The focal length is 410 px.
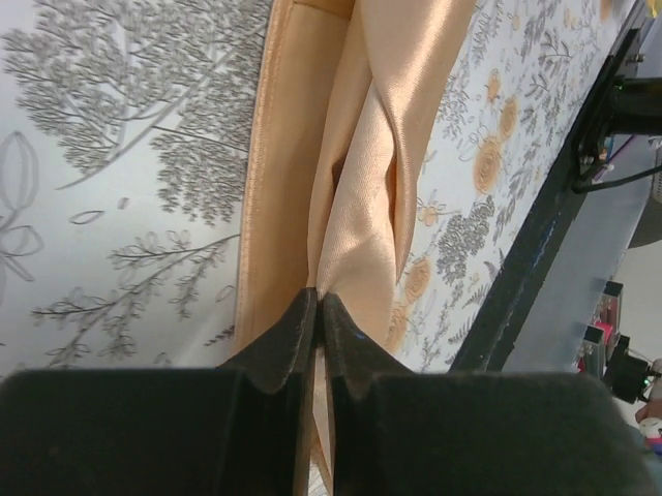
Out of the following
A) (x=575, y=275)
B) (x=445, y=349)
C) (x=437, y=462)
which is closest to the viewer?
(x=437, y=462)

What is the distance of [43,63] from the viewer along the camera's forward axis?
4.16 inches

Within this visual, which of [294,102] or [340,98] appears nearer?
[340,98]

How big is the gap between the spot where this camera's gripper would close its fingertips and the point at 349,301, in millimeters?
12

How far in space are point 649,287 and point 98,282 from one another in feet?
5.244

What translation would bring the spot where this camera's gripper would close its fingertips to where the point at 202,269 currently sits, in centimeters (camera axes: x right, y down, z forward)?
(-4.4, -1.1, 0.4)

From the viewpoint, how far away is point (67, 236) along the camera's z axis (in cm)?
11.9

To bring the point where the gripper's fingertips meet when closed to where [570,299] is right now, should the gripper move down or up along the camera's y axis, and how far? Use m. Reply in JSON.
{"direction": "down", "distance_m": 0.053}

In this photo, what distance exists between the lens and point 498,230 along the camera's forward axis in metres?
0.343

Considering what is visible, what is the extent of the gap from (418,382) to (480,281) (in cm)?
33.3

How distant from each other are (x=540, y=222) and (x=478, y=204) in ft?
0.505

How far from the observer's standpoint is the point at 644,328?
1256mm

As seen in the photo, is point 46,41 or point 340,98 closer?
point 46,41

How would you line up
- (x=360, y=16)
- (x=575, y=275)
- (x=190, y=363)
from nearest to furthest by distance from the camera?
(x=360, y=16), (x=190, y=363), (x=575, y=275)

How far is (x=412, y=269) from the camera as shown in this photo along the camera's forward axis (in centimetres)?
26.0

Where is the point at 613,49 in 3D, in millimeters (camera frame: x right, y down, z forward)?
(327, -228, 451)

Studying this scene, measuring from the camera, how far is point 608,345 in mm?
863

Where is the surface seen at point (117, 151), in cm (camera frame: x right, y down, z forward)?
(-6.3, -3.1, 12.3)

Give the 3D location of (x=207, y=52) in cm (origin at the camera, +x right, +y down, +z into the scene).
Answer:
(-3.9, -6.7, 13.5)

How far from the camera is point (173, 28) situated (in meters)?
0.125

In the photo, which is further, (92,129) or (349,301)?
(349,301)

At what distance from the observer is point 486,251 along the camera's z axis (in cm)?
33.7

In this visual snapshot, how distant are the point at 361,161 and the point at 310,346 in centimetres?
6.8

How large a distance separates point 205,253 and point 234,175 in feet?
0.104

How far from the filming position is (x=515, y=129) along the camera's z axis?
0.319 m

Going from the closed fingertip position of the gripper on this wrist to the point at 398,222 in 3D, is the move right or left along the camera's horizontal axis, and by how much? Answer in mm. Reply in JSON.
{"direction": "right", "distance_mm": 30}

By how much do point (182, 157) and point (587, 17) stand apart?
41.5 cm
